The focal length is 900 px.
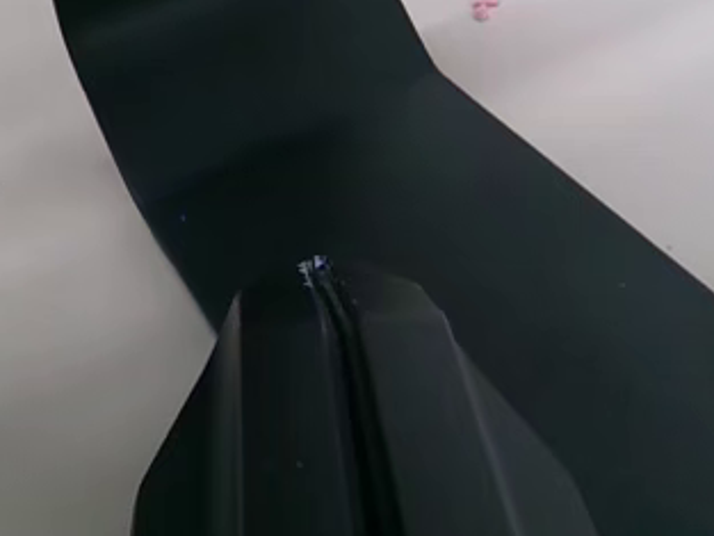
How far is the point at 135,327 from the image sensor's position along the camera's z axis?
4.14 inches

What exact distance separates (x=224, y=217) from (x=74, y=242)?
0.02 meters

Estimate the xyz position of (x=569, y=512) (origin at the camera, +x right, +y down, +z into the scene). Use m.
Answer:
(0.015, 0.017, 0.069)

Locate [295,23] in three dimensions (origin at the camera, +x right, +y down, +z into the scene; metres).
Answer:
(-0.009, -0.036, 0.129)

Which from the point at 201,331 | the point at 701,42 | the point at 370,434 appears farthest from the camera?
the point at 701,42

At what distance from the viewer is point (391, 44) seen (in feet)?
0.44

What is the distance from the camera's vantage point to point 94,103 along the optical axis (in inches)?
4.76

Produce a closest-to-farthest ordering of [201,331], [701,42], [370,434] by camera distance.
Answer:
1. [370,434]
2. [201,331]
3. [701,42]

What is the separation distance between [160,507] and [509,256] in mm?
62

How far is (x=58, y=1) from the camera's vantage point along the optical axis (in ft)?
0.35

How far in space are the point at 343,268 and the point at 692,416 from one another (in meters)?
0.04

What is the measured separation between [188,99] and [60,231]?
0.085ft

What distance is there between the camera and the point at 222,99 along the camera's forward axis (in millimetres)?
124

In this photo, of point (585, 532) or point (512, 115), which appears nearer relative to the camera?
point (585, 532)

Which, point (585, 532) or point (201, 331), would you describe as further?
point (201, 331)

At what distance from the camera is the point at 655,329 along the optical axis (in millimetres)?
110

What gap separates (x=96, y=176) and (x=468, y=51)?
0.201ft

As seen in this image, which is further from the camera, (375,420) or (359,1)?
(359,1)

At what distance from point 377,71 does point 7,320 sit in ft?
0.21

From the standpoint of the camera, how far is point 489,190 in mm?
123

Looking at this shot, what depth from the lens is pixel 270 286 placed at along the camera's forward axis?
9.4 cm

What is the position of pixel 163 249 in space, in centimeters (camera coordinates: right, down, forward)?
(-2.5, -0.2, 11.3)

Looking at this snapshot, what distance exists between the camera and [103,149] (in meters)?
0.12
